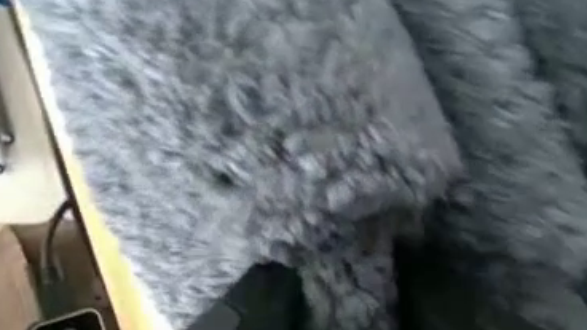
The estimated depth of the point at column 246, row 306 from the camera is 7.1 cm.
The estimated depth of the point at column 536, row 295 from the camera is 8.9 cm.
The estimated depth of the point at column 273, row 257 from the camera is 8.6 cm.
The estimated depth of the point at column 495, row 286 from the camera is 8.8 cm.
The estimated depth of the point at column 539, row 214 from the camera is 8.8 cm.
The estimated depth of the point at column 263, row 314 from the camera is 6.9 cm.
